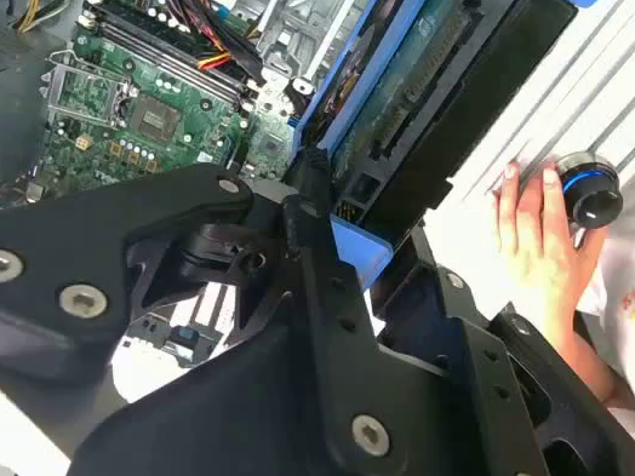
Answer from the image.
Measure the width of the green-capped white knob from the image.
This image doesn't seem to have a green-capped white knob in it.

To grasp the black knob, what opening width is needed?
5.0 cm

